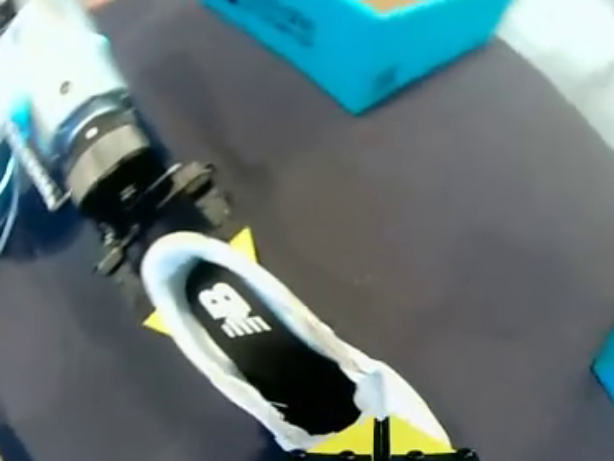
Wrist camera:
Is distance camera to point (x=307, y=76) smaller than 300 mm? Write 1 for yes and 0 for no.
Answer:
0
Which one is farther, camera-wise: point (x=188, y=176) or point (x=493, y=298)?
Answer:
Point (x=493, y=298).
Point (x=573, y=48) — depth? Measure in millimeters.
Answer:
466 mm.
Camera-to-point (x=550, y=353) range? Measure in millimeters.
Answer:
290 mm.
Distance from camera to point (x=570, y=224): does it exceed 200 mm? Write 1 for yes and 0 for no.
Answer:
1
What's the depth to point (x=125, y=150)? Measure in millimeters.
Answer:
203 mm.
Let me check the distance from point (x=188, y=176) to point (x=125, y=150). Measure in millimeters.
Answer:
68 mm.
